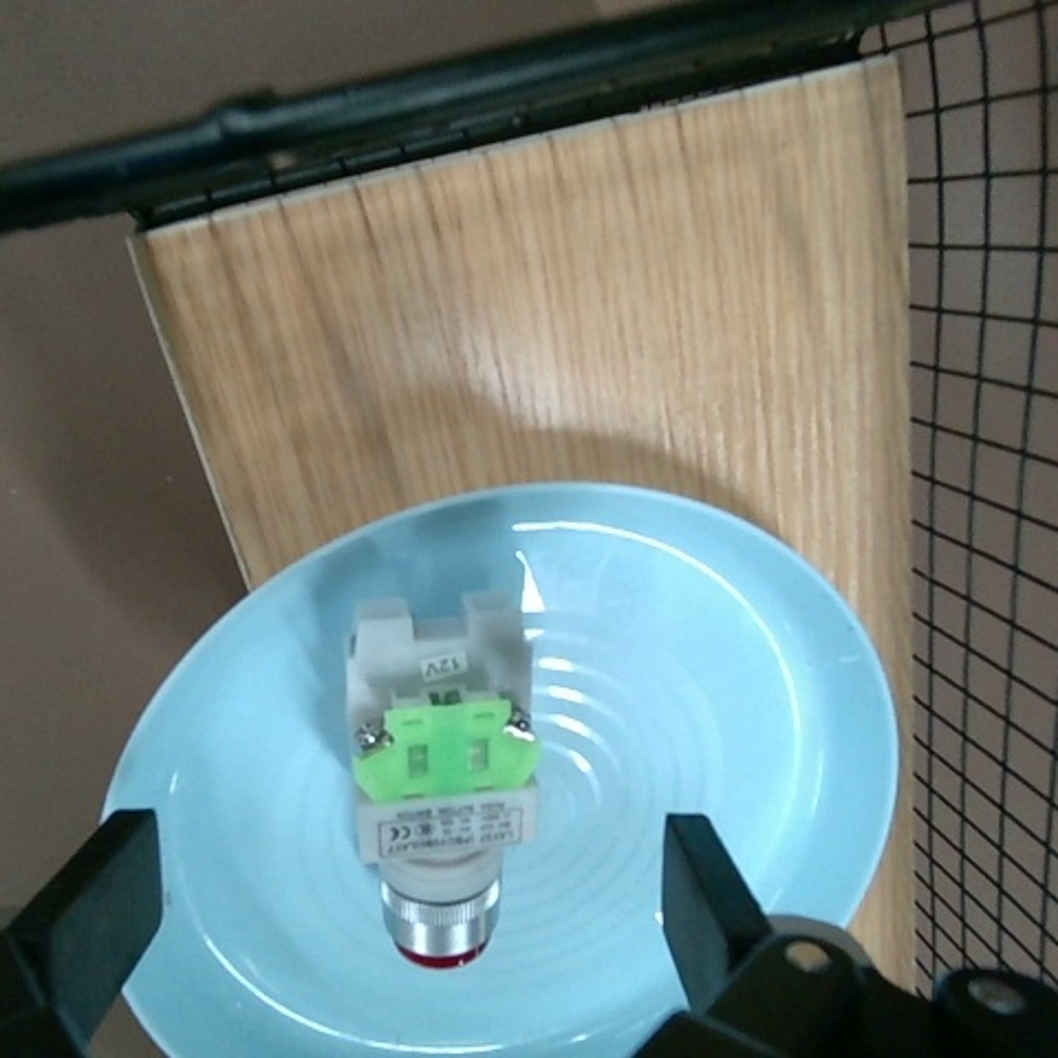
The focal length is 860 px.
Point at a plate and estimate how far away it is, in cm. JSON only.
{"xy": [710, 682], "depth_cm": 20.8}
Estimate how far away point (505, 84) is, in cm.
13.6
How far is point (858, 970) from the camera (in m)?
0.10
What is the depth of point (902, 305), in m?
0.18
